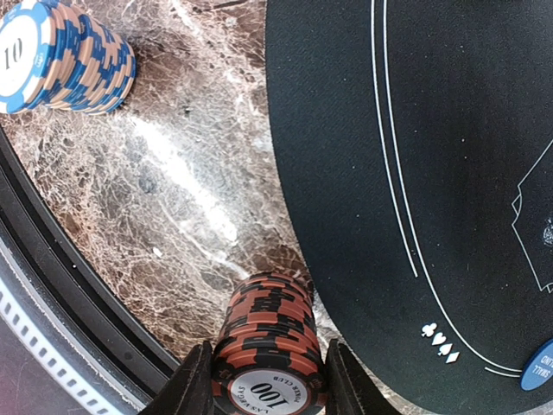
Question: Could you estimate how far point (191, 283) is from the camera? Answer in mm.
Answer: 137 mm

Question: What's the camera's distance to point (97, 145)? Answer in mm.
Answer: 126 mm

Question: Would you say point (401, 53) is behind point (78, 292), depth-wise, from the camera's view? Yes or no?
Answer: no

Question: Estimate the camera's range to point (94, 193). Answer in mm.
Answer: 131 mm

